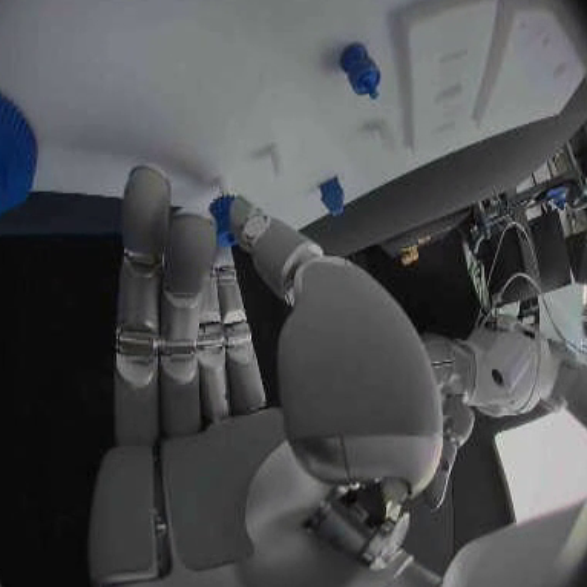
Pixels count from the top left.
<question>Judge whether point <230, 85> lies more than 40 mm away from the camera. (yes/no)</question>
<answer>Yes</answer>
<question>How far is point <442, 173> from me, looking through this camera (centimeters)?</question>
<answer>22.5 cm</answer>
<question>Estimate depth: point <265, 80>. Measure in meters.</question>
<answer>0.072 m</answer>
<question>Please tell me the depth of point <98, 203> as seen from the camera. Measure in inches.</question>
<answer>3.7 in</answer>
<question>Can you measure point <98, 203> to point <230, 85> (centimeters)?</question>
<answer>11.1 cm</answer>
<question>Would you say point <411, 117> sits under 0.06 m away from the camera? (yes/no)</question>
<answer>No</answer>
